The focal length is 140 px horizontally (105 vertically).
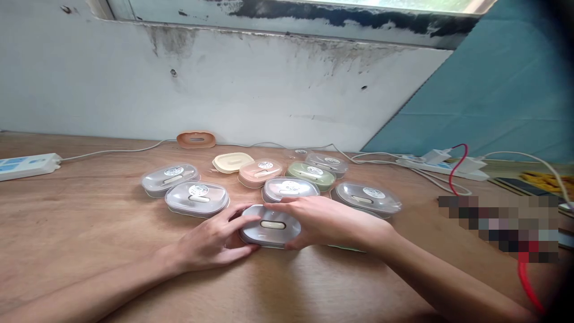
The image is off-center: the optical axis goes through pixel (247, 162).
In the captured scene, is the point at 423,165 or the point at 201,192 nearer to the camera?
the point at 201,192

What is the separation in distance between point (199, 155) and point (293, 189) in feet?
1.187

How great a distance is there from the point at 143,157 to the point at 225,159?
30.3 cm

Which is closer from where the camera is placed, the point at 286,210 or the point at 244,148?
the point at 286,210

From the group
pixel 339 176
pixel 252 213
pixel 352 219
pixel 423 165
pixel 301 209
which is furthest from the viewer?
pixel 423 165

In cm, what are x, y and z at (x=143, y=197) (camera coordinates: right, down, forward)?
(-25.8, 11.6, 35.2)

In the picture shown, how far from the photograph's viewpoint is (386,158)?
0.595m

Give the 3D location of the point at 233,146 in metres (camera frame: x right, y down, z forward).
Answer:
(-0.061, -0.083, 0.590)

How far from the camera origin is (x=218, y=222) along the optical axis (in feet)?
0.796

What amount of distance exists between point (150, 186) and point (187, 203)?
0.110m

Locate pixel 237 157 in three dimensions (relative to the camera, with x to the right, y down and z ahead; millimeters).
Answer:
(-33, -22, 460)

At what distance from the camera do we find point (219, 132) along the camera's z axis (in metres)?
0.546

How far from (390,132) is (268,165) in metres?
0.540

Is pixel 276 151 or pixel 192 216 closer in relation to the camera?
pixel 192 216

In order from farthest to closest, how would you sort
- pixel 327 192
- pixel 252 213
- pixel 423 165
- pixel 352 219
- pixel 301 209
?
pixel 423 165 → pixel 327 192 → pixel 252 213 → pixel 301 209 → pixel 352 219

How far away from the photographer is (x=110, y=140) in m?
0.572

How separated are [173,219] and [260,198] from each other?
0.664 ft

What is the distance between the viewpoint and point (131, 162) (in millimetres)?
469

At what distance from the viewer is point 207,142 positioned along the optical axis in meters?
0.561

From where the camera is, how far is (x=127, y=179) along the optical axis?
40.4 cm

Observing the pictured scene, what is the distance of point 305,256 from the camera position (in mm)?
254

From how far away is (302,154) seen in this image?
54.9 centimetres

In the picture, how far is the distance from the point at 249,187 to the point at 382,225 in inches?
10.78
